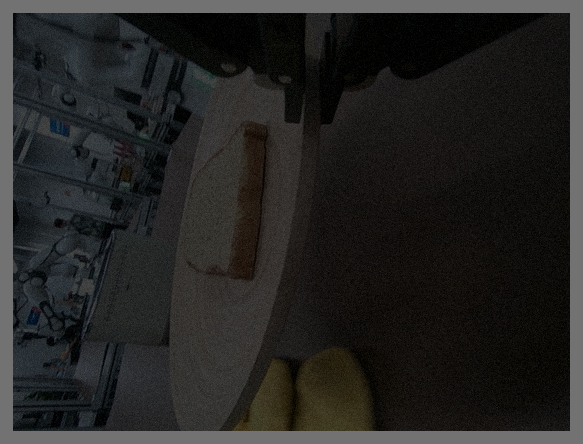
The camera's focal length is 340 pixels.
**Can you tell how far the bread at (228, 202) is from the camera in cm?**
23.7cm

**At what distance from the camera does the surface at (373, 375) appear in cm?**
26.0cm

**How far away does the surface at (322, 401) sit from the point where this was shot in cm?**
28.2cm

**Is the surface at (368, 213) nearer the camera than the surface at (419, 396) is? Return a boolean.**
false

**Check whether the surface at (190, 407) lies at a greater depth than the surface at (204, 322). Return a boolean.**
false

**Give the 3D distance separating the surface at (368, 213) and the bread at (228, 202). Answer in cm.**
13.9cm

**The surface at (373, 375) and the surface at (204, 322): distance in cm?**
13.6cm

